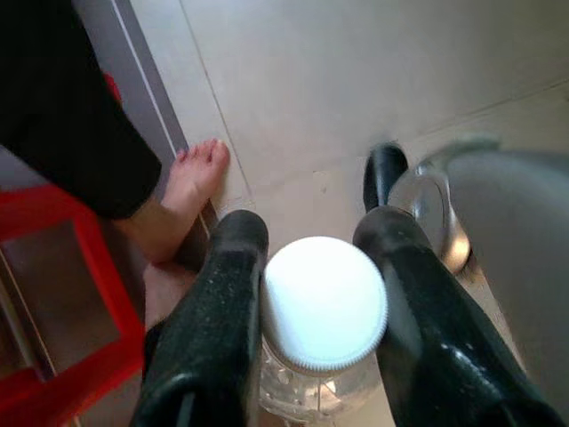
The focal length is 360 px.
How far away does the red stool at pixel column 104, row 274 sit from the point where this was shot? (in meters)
0.712m
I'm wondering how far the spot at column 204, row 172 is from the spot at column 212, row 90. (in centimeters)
14.7cm
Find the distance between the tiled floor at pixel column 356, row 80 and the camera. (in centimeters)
61.0cm
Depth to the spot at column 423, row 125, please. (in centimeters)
60.8cm
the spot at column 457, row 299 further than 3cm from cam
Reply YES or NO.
YES
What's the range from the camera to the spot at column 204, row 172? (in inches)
25.6in
